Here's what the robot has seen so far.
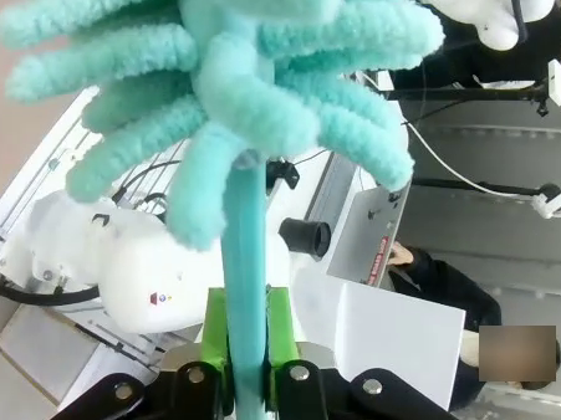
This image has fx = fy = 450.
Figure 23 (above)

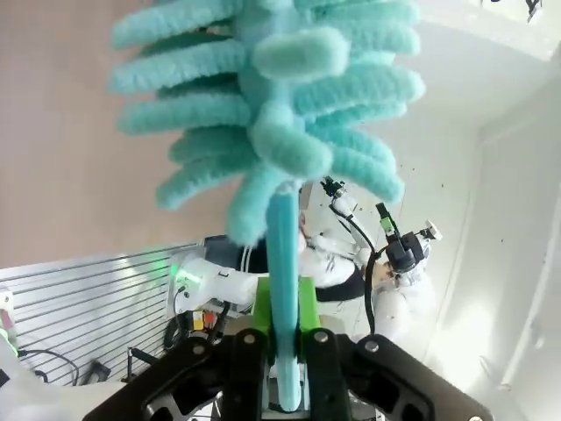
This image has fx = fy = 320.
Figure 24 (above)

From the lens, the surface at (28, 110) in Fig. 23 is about 19.6 inches away.
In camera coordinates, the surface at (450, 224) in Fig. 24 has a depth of 126.1 inches.
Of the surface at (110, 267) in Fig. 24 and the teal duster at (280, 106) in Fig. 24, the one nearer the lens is the teal duster at (280, 106) in Fig. 24.
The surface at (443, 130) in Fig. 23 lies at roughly 130.2 inches from the camera.
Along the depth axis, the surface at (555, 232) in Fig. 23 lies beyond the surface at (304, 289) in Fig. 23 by 61.0 inches.
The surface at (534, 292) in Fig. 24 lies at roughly 63.5 inches from the camera.
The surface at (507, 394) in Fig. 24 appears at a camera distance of 58.7 inches.
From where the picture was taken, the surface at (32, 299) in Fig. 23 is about 24.8 inches away.
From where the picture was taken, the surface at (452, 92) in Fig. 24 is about 96.9 inches away.
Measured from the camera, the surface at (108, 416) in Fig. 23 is 3.6 inches away.
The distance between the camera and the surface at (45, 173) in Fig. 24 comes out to 13.3 inches.
